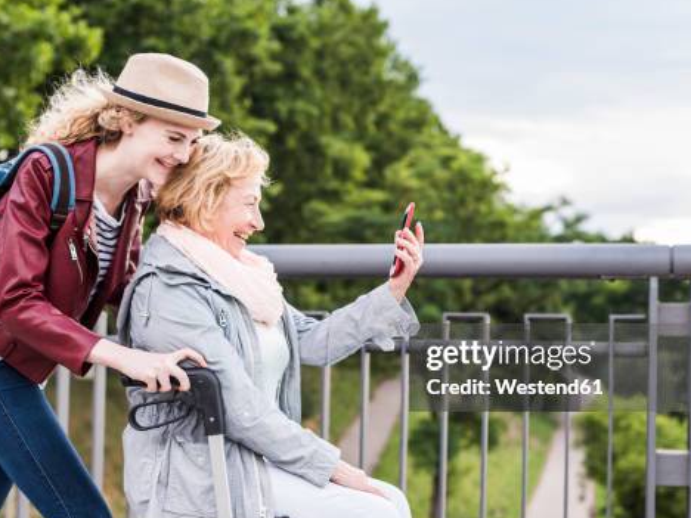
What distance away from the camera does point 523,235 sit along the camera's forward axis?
29603mm

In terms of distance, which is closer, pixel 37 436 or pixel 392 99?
pixel 37 436

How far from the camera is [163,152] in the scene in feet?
11.2

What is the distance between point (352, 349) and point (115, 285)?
662 mm

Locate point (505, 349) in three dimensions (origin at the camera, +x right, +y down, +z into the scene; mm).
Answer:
(472, 265, 4032)

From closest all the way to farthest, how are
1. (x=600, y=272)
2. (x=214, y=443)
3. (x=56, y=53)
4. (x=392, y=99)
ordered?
(x=214, y=443) → (x=600, y=272) → (x=56, y=53) → (x=392, y=99)

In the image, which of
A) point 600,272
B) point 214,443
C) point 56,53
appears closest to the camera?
point 214,443

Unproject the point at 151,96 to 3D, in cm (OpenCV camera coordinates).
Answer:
(-48, -40, 339)

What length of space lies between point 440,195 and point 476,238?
3.72 feet

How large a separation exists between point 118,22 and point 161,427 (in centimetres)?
1909

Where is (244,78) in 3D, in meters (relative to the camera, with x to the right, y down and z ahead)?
(-1.68, -3.00, 22.78)

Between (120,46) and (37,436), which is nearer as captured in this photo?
(37,436)

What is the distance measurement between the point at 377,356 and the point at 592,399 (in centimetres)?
75

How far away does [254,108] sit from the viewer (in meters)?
26.4

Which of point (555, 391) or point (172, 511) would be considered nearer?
point (172, 511)

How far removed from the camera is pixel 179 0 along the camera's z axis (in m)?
21.5

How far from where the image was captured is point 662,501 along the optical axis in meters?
16.4

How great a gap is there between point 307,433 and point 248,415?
0.17m

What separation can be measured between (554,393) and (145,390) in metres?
1.35

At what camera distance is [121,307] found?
340 cm

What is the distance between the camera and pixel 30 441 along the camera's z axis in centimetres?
332

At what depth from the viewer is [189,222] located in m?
3.52

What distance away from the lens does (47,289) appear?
3284 mm
